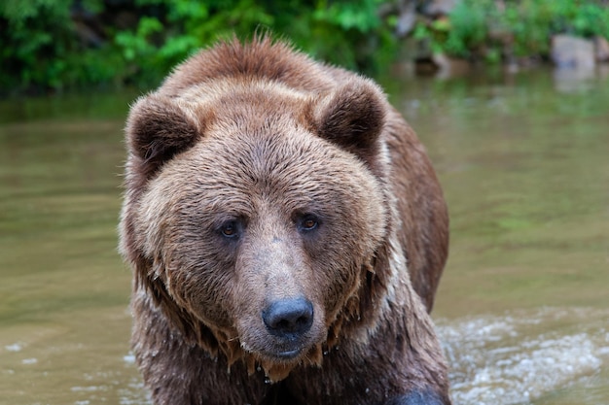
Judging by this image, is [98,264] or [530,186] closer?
[98,264]

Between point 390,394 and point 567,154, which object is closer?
point 390,394

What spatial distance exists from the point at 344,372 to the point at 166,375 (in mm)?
790

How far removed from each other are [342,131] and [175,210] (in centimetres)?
79

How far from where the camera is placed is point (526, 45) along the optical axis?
25594 millimetres

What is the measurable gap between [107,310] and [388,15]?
20.7 meters

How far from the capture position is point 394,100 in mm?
17781

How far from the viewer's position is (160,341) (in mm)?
4520

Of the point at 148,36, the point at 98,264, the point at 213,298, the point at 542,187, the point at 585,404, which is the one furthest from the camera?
the point at 148,36

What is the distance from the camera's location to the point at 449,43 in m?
25.6

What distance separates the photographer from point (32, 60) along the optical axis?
72.9 ft

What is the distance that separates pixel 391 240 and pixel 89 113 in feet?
46.0

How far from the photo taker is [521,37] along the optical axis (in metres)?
25.6

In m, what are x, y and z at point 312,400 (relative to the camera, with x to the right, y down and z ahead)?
(0.04, 0.89, 4.54)

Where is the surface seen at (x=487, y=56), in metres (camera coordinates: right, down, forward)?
(4.69, -3.73, 25.81)

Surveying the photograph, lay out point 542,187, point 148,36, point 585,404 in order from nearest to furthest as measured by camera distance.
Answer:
point 585,404, point 542,187, point 148,36

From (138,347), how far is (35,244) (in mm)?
4088

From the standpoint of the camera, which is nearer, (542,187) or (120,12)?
(542,187)

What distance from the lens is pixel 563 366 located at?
5504mm

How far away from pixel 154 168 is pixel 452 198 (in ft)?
18.8

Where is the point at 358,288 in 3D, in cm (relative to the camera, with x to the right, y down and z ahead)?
(23, 37, 430)

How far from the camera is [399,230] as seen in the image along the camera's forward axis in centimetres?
508

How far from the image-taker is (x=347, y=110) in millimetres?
4188
